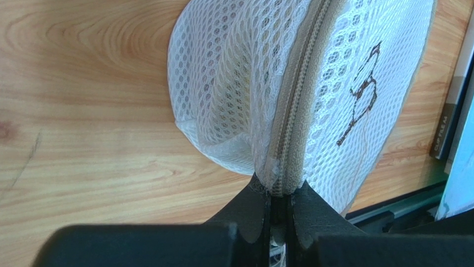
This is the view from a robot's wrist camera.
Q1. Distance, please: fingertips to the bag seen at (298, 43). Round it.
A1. around 7 cm

